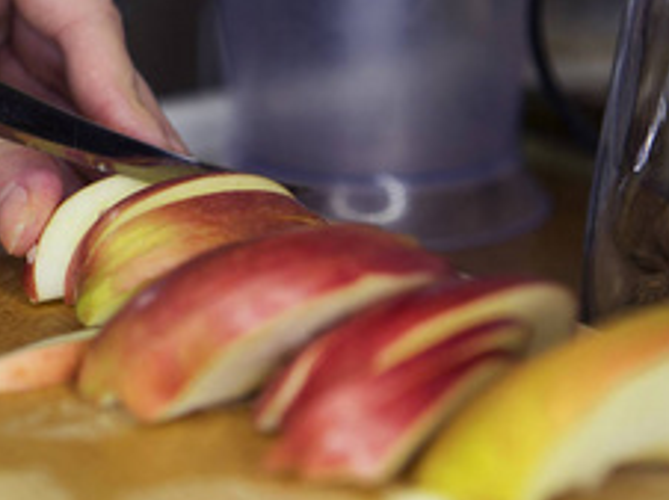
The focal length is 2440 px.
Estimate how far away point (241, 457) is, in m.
0.49
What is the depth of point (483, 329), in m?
0.48
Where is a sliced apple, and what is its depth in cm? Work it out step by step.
Position in the image: (244, 315)
Opposite edges: (78, 386), (409, 241)
Span in pixels = sqrt((409 - 78)^2 + (386 - 241)^2) = 361 px
Physical span ≈ 7.4 cm
Distance from the camera = focal length * physical span / span in pixels = 2440 * 7.4 / 361 = 50.0 cm
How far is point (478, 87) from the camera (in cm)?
69.0
